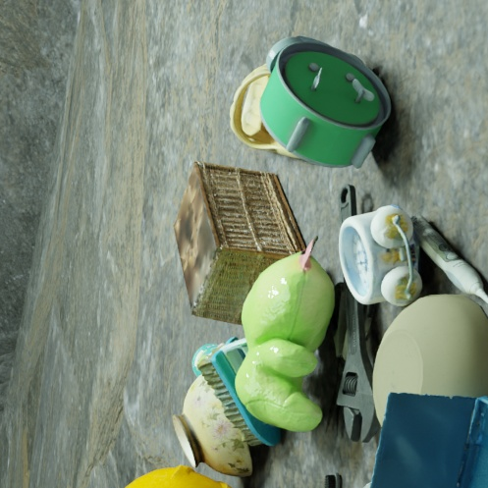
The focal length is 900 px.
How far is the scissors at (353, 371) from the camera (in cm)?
94.6
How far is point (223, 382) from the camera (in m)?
1.021
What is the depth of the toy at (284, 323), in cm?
95.0
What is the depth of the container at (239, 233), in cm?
110.6
